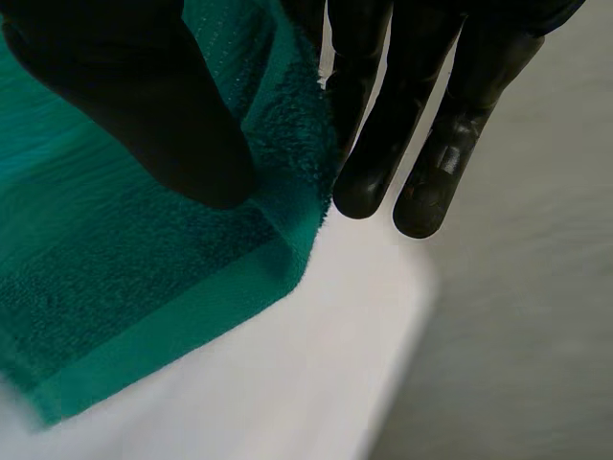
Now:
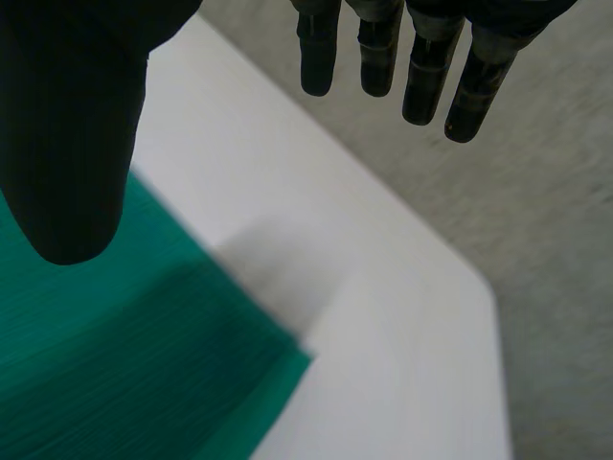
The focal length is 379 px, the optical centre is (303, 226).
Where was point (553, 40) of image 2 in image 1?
[564, 80]
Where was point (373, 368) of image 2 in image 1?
[284, 328]
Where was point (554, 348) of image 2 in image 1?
[473, 351]
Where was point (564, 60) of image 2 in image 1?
[568, 103]
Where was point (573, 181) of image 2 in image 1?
[537, 216]
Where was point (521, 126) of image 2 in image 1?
[509, 152]
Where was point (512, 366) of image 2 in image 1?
[435, 355]
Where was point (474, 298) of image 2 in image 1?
[414, 291]
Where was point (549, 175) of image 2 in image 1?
[518, 205]
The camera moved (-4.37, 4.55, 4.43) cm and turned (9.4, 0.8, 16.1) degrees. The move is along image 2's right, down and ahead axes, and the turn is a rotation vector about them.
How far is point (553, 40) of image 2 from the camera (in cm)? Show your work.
In image 1: (564, 80)
Lens distortion: small
Without the rotation = (564, 80) rotated by (-9.4, -0.8, -16.1) degrees = (502, 88)
Parallax in x = 502 - 553 = -51 px
Pixels from centre = 502 - 303 = 199 px
Depth = (focal length * move right - pixels from centre * move ahead) / parallax = (379 * (-4.37) - 199 * 4.43) / (-51) = (-1656.23 - 881.57) / (-51) = -2537.8 / (-51) = 49.8 cm
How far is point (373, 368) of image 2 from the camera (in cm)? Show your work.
In image 1: (284, 328)
Lens distortion: small
Without the rotation = (284, 328) rotated by (-9.4, -0.8, -16.1) degrees = (317, 400)
Parallax in x = 317 - 373 = -56 px
Pixels from centre = 317 - 303 = 14 px
Depth = (focal length * move right - pixels from centre * move ahead) / parallax = (379 * (-4.37) - 14 * 4.43) / (-56) = (-1656.23 - 62.02) / (-56) = -1718.25 / (-56) = 30.7 cm
